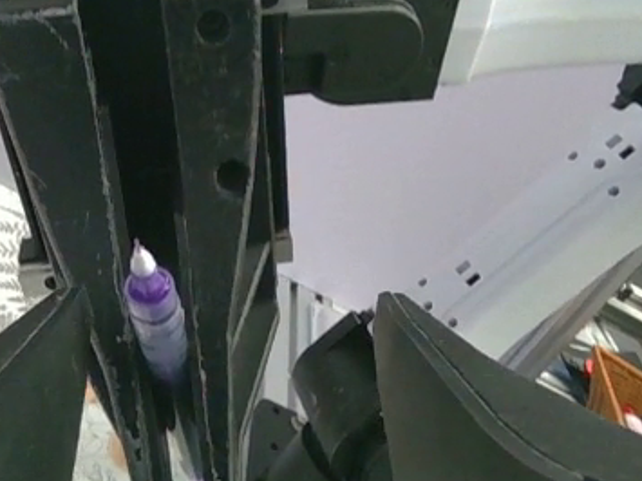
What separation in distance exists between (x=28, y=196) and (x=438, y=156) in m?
0.600

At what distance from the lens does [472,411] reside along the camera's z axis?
0.298 ft

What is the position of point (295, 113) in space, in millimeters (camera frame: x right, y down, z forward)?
(-26, -120, 729)

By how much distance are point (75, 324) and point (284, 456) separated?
1.312ft

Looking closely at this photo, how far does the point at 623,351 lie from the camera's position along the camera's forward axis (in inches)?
48.28

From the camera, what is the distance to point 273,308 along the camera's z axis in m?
0.224

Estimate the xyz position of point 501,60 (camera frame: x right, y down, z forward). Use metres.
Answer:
(0.071, -0.071, 0.313)

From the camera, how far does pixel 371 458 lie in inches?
17.69

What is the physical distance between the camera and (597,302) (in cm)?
70.7

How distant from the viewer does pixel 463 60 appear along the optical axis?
0.300 meters

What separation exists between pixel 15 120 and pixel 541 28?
22.4 cm

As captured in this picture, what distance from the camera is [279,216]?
0.223 m

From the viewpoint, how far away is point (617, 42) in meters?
0.338

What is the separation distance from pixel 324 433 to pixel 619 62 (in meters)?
0.254

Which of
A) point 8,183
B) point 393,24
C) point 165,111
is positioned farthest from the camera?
point 8,183

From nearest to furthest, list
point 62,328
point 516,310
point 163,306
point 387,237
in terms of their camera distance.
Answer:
point 62,328
point 163,306
point 516,310
point 387,237

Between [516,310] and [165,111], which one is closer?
[165,111]

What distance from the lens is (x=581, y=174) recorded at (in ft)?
1.417

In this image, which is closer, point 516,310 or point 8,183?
point 516,310

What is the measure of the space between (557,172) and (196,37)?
0.324m

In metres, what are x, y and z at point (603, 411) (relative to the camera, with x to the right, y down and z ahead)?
(0.306, 0.187, 0.892)

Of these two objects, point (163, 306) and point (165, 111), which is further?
point (165, 111)
